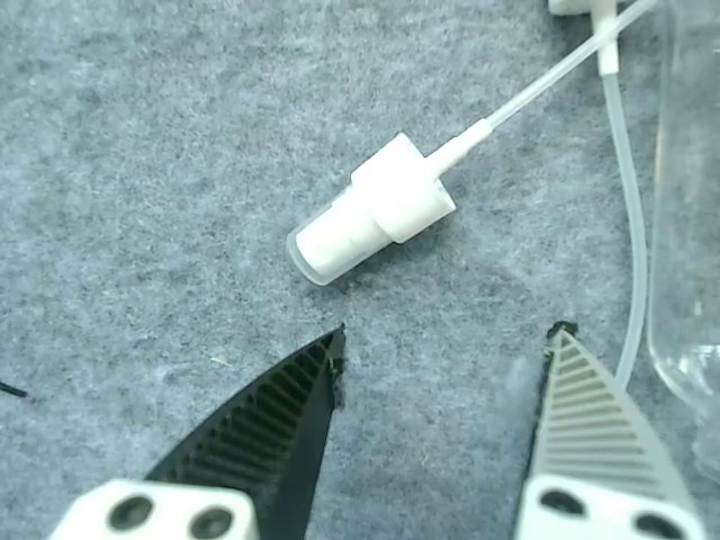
Query: what's the real distance pixel x=268, y=269 to the carpet located at x=136, y=169
Result: approx 4.8 centimeters
Query: What's the distance to the carpet located at x=136, y=169 from the camera position?
Result: Close to 14.7 centimeters.
Query: What depth does the camera see pixel x=287, y=437 at?
Result: The depth is 9.6 centimeters.
Query: What distance is pixel x=264, y=155 from the camera at?
Result: 14.2 centimeters from the camera.
Query: Work out how far pixel x=135, y=397 is from pixel x=653, y=415.
Result: I'd say 14.9 centimeters.
Query: Estimate the distance between the camera and pixel x=268, y=269.
Result: I'd estimate 14.6 centimeters.
Query: For this image, determine the depth of pixel x=135, y=397.
Result: Approximately 15.6 centimeters.
